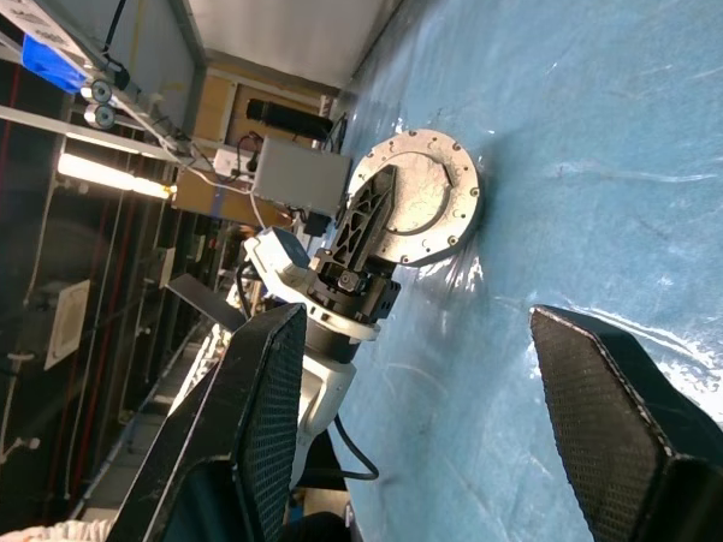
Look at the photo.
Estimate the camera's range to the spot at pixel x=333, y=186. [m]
0.848 m
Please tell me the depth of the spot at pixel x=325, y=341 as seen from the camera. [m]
0.307 m
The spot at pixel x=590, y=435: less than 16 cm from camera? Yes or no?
yes
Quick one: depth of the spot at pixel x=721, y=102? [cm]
16.4 cm
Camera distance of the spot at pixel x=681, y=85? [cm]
18.2 cm
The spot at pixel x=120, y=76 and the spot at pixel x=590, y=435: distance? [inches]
31.2 in
